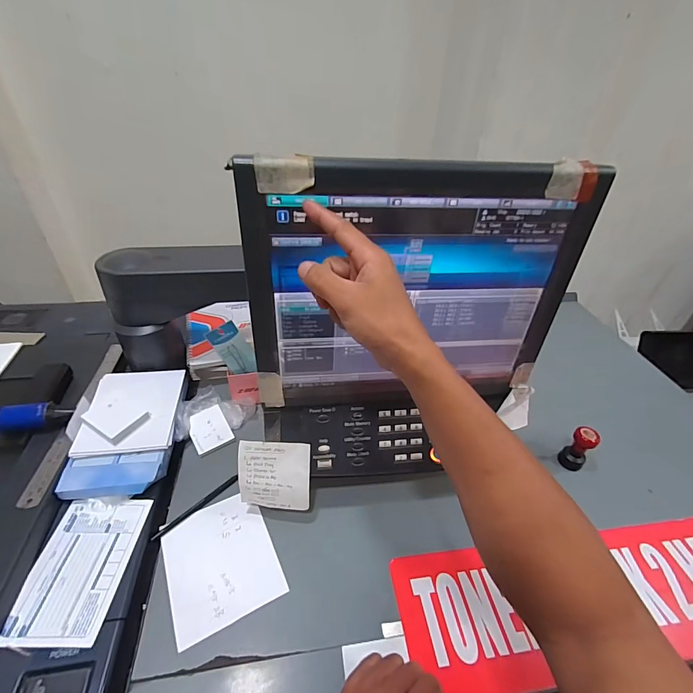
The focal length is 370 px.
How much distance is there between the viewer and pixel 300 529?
51.3cm

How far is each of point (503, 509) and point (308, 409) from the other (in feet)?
0.90

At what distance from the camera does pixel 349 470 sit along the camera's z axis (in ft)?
1.63

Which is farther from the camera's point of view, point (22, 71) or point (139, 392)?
point (22, 71)

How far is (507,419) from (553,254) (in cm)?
24.0

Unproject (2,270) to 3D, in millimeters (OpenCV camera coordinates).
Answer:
(-1004, -222, 1083)

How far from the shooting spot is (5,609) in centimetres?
40.0

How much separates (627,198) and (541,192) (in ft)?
5.43

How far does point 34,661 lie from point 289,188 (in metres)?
0.53

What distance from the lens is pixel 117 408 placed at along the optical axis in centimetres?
57.0

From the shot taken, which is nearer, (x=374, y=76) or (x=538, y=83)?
(x=538, y=83)

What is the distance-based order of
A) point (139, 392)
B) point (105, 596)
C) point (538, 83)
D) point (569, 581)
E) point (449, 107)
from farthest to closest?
point (449, 107) → point (538, 83) → point (139, 392) → point (105, 596) → point (569, 581)

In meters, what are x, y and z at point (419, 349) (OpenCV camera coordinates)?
(0.056, 0.002, 0.282)

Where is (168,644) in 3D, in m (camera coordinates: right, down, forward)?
(-0.195, 0.327, 0.406)

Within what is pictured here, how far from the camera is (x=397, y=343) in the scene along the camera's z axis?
0.28m

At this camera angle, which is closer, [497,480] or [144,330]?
[497,480]

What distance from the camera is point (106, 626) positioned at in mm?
404

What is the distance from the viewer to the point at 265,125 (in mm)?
1163

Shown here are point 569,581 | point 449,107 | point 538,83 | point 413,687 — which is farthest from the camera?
point 449,107

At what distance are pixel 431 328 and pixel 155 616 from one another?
18.07 inches

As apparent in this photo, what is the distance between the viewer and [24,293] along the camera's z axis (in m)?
1.11

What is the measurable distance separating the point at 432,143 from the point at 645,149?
1.02 metres

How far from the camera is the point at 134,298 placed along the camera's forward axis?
60.0 cm
